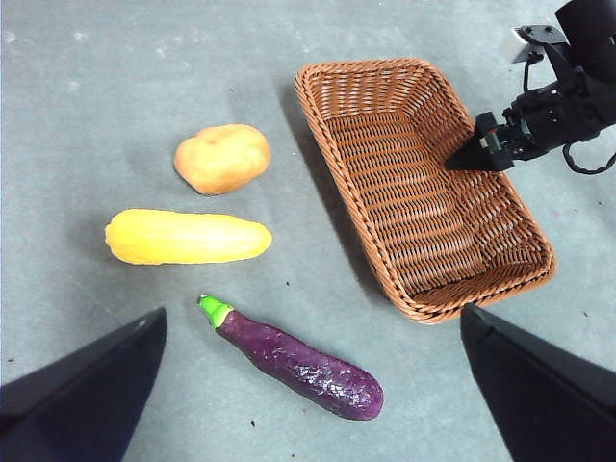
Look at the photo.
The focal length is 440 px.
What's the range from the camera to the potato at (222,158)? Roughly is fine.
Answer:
15 in
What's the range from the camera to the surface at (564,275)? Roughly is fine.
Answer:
20 in
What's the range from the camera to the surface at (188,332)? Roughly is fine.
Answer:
14 in
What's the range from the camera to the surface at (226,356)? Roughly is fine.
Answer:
14 in
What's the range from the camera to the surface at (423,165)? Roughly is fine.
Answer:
21 in
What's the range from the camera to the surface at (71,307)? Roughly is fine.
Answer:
14 in
